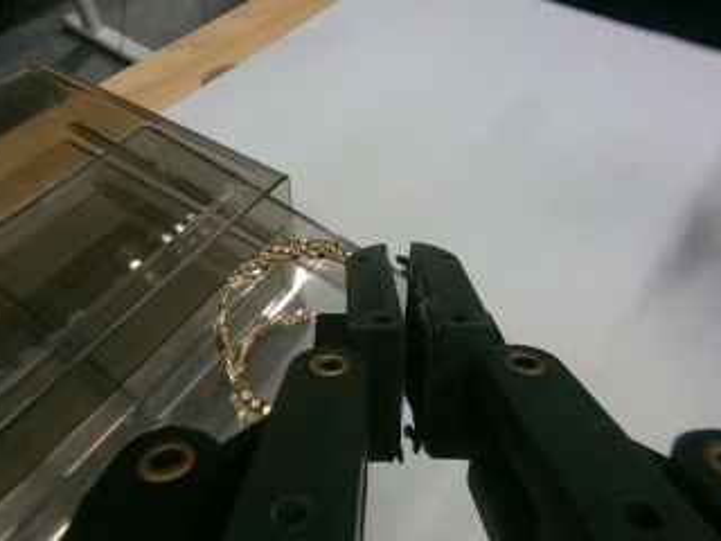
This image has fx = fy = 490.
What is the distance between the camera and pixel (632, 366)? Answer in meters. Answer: ~0.240m
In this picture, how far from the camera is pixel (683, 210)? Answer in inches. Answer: ~11.9in
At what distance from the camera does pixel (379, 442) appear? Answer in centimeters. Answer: ~7.8cm
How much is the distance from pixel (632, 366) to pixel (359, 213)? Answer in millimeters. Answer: ~166mm
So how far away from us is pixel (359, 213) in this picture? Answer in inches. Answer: ~11.6in
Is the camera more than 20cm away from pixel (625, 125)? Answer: Yes
